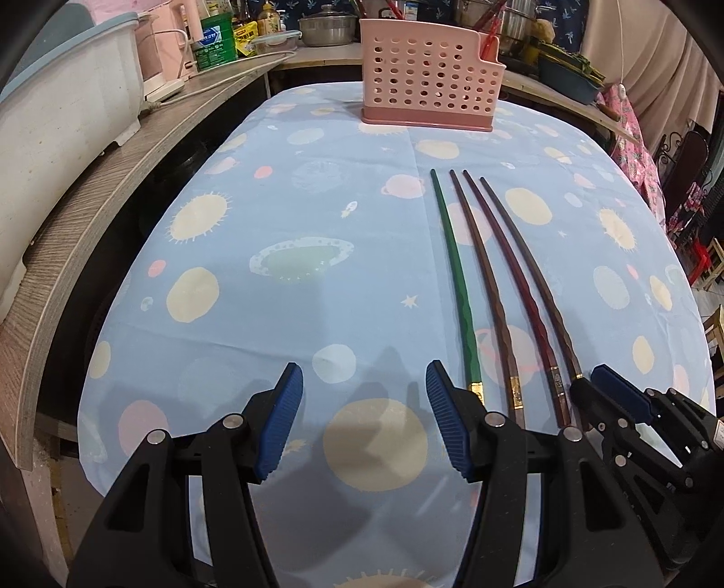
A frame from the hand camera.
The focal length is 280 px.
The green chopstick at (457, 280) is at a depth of 0.180 metres.
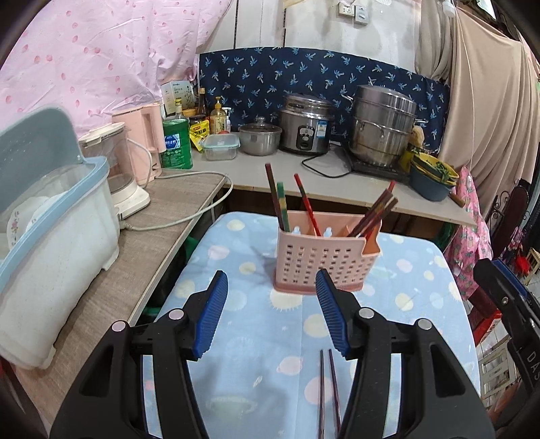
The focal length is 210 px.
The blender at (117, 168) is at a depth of 0.485 metres.
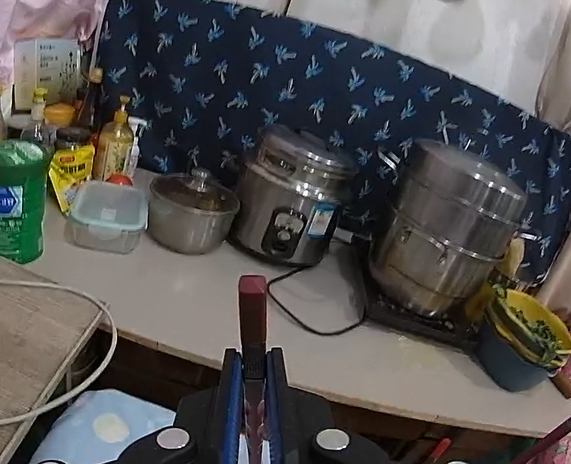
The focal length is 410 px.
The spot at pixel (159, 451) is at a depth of 0.071 metres.
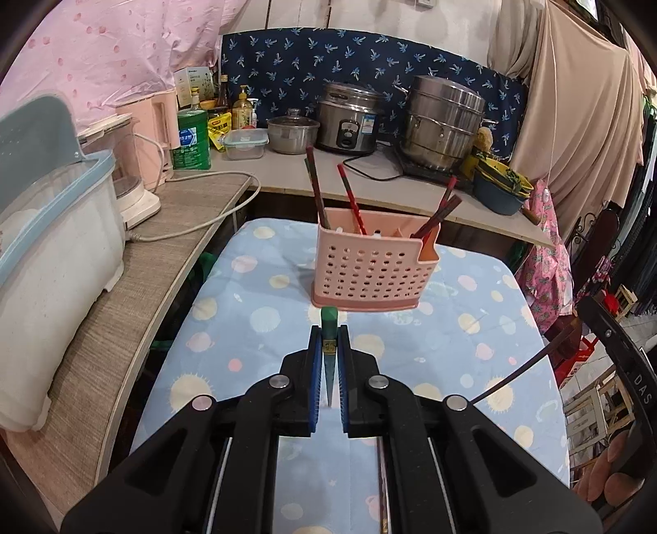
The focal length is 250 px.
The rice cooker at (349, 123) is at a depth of 0.766 metres.
